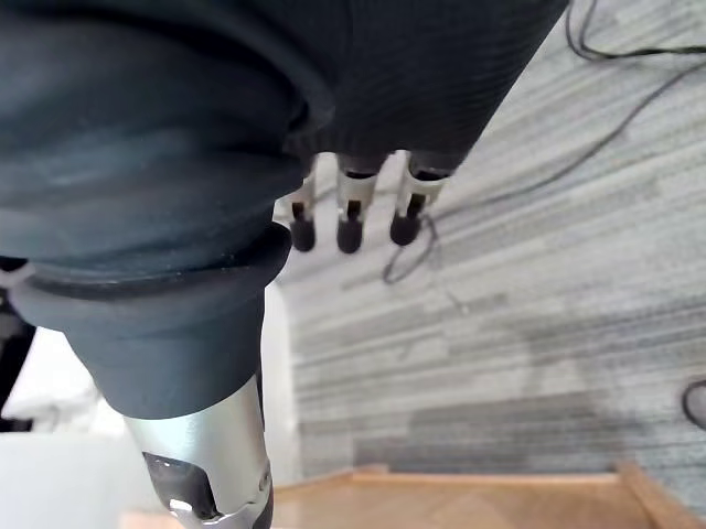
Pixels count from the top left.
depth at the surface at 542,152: 56.0 cm
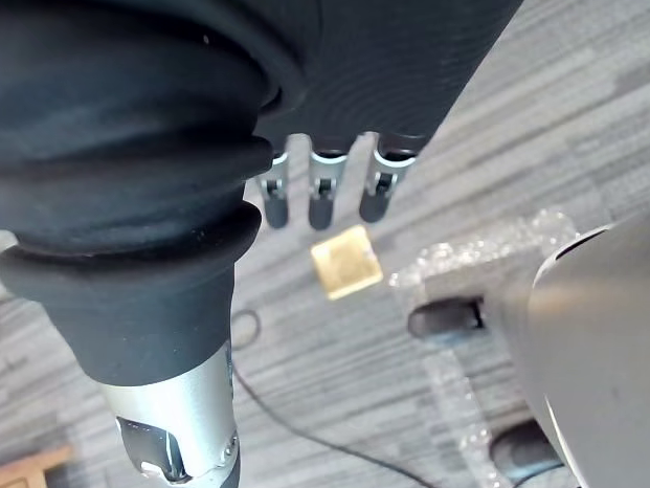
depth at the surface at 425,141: 11.1 cm
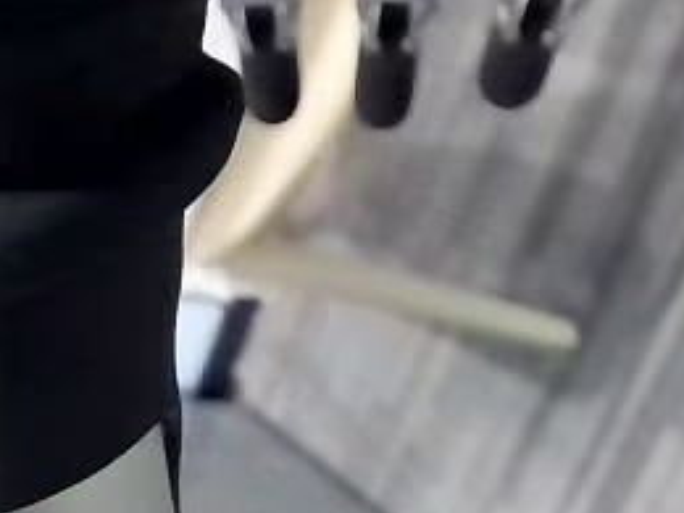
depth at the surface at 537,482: 71.4 cm
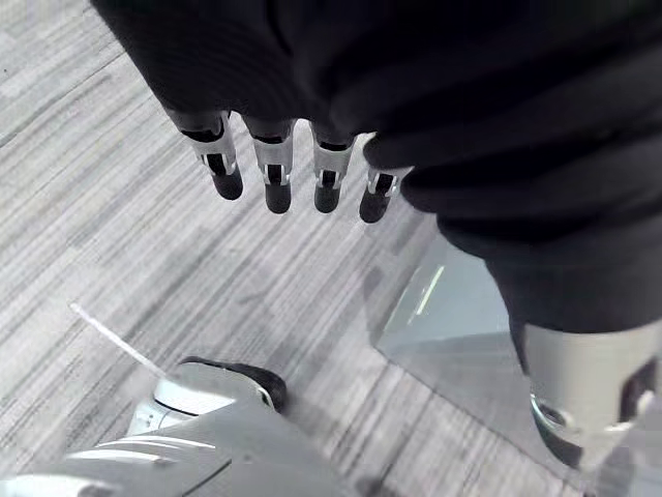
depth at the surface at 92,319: 52.9 cm
